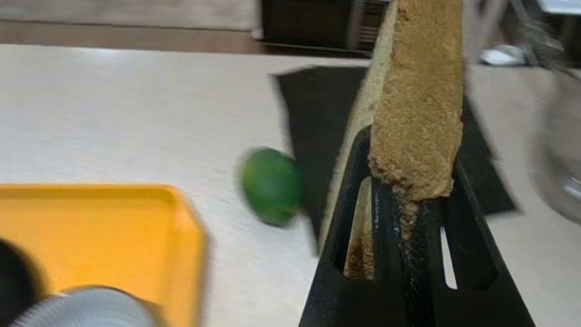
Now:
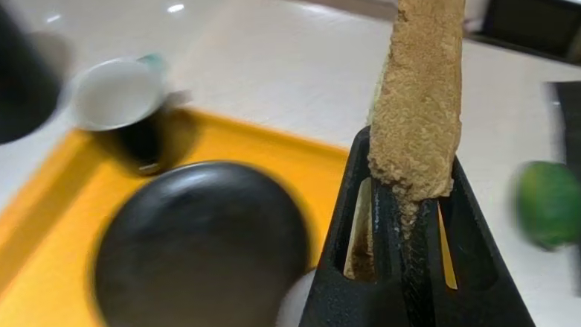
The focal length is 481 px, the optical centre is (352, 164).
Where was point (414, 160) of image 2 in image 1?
moved
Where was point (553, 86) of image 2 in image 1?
[274, 78]
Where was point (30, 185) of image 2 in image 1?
out of view
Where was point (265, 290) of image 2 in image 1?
out of view
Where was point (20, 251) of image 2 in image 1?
out of view
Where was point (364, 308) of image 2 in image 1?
on the gripper
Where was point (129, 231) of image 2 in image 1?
out of view
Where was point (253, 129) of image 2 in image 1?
out of view
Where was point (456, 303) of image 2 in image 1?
on the gripper
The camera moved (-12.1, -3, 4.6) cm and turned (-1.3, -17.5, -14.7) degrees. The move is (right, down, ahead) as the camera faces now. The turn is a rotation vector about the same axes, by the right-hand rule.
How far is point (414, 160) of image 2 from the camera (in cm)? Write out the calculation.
In image 1: it moved, so can't triangulate
Depth by eye ≈ 9.3 cm
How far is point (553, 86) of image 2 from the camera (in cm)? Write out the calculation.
In image 1: (274, 78)
Lens distortion: small
Without the rotation = (274, 78) rotated by (1.3, 17.5, 14.7) degrees = (447, 68)
Shift in x = 447 - 553 = -106 px
Pixels from centre = 447 - 352 = 95 px
Depth = (focal length × move right - pixels from centre × move ahead) / shift = (481 × (-12.1) - 95 × 4.6) / (-106) = (-5820.1 - 437) / (-106) = -6257.1 / (-106) = 59.0 cm
